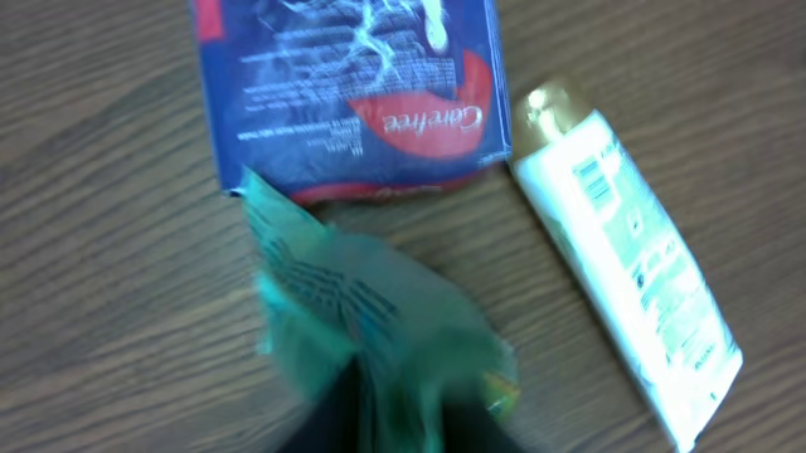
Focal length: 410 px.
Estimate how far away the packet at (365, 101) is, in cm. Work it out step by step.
Physical span ≈ 12.0 cm
Endpoints: (207, 101), (508, 101)
Apparent span = 508 - 207 = 301 px
Depth = focal length · physical span / apparent span = 410 · 12.0 / 301 = 16.3 cm
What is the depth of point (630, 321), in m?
0.205
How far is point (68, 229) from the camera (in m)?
0.210
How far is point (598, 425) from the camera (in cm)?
24.2
